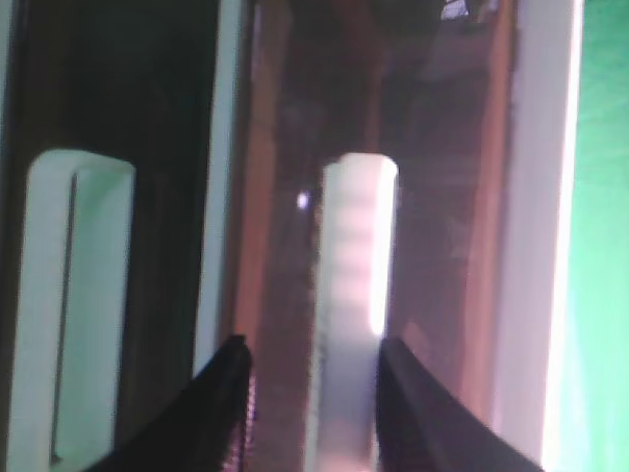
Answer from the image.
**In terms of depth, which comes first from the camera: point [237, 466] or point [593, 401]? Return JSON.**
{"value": "point [237, 466]"}

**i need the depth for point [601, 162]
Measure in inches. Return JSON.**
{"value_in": 13}

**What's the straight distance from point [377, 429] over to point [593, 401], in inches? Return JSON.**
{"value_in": 11}

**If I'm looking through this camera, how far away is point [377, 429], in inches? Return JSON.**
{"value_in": 4}

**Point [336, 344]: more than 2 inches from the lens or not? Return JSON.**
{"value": true}

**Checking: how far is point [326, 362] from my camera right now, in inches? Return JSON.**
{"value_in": 4}

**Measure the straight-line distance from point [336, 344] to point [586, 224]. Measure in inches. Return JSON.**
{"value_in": 11}

